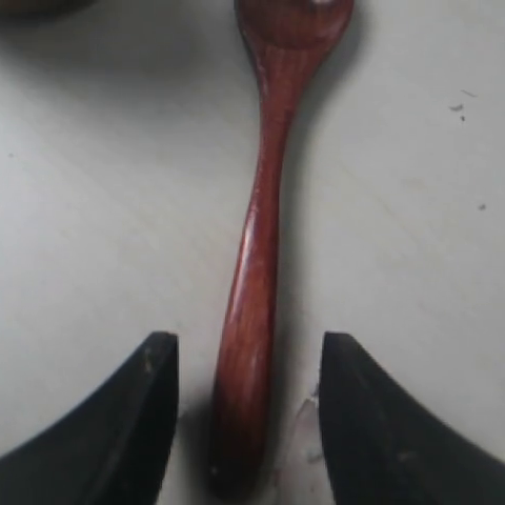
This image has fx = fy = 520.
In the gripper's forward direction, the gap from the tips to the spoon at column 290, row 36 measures 8 cm.
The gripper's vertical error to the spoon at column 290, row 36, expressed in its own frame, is 7 cm up.
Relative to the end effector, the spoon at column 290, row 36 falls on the right.
